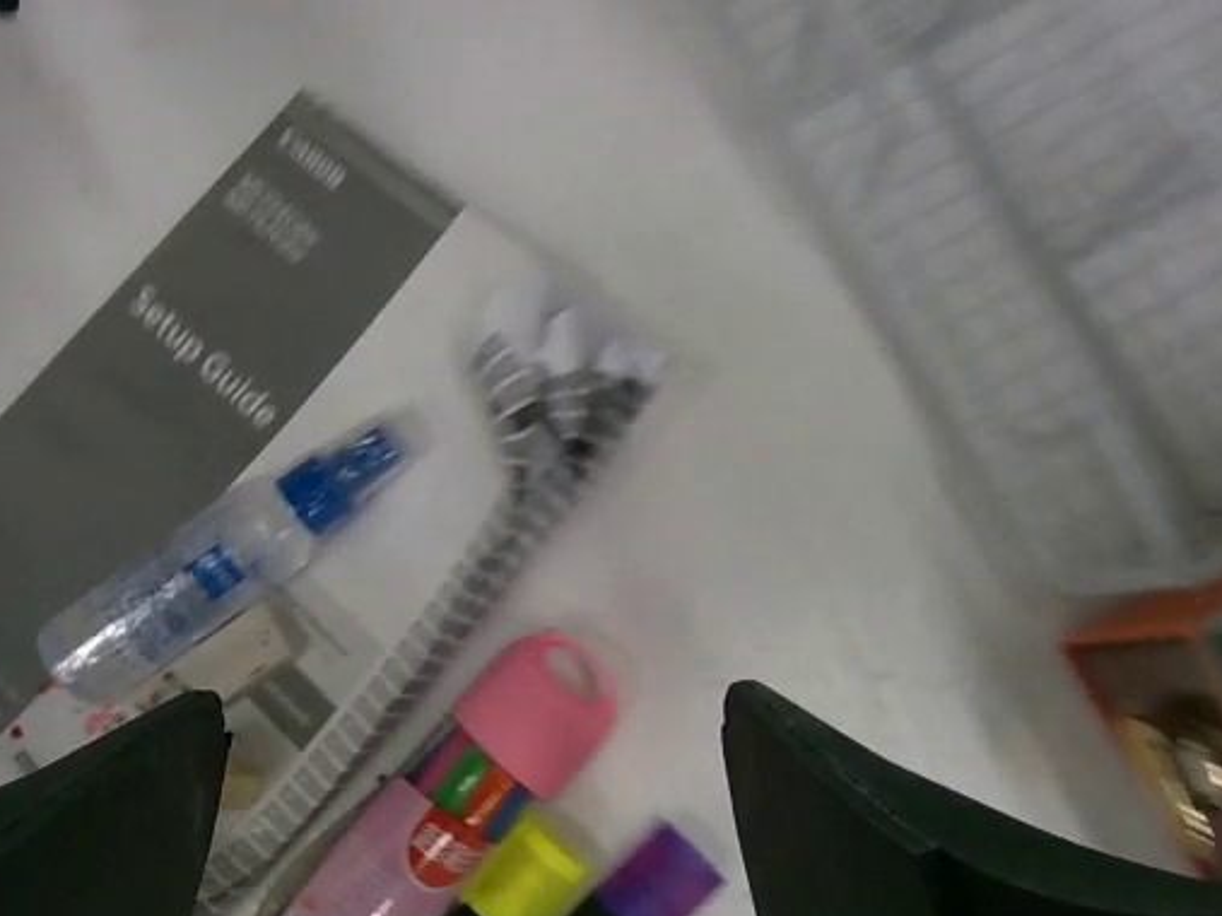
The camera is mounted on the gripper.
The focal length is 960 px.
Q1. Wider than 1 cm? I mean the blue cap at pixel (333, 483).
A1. Yep.

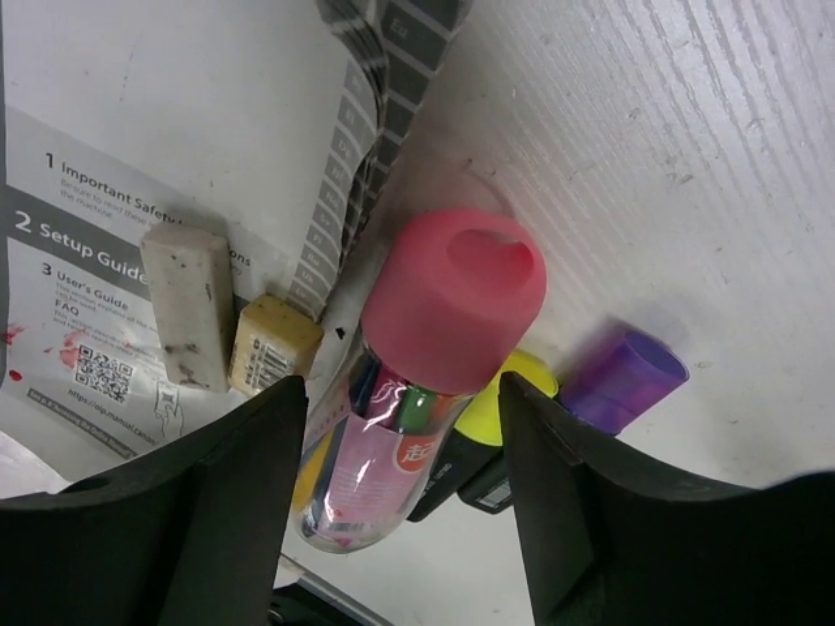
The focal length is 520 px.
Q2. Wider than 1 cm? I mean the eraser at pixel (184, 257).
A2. Yep.

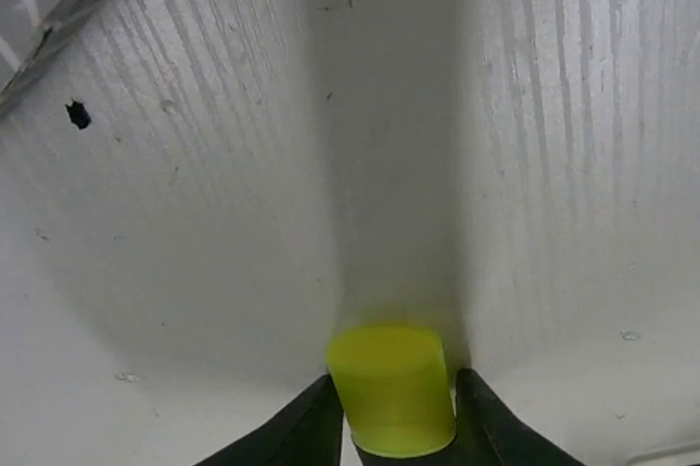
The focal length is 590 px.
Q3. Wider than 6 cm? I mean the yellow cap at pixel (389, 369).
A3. Nope.

